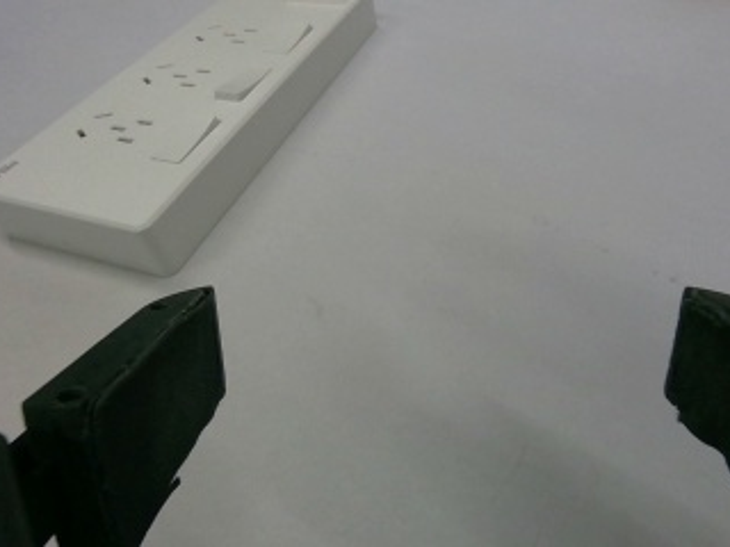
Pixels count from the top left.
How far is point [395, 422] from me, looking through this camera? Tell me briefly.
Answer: Depth: 13.8cm.
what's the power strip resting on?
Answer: a pale, plain flat surface
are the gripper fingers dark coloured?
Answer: yes, they're dark
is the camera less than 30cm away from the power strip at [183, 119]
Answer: Yes.
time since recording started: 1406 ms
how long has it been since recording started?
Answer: 1406 ms
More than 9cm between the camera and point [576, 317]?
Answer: Yes.
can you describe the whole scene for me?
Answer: a white power strip with sockets and rocker switches lies on a pale, plain surface towards the upper left. two dark gripper fingers poke in from the lower left and the right edge, with nothing held between them.
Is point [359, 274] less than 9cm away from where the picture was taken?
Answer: No.
